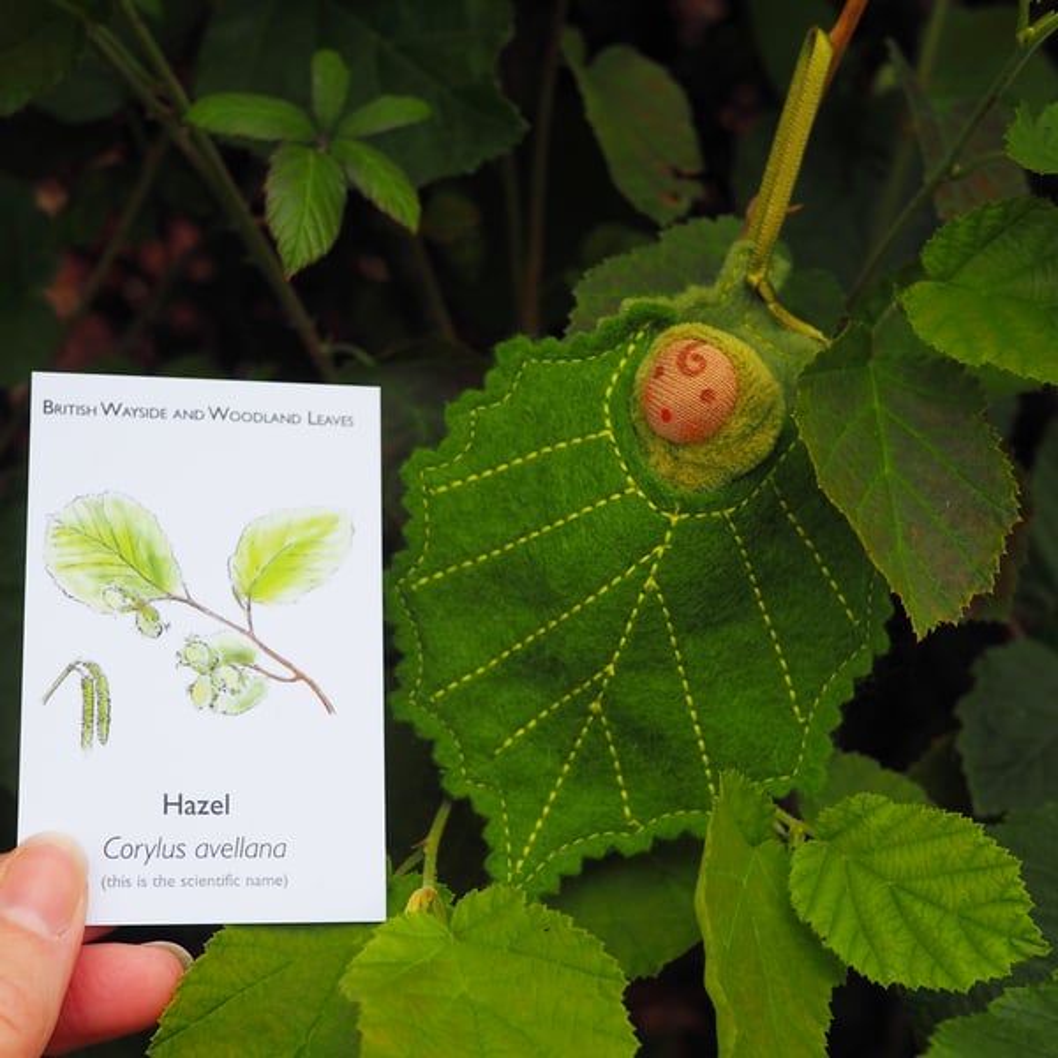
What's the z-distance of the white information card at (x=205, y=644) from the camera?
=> About 33.8 cm.
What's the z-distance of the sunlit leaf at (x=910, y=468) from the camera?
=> About 33.0 cm.
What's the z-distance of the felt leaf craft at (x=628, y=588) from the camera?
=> About 33.8 cm.
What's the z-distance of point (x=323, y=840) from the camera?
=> About 33.7 cm.
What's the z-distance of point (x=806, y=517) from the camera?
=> About 34.2 cm.
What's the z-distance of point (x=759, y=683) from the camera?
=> About 34.6 cm.
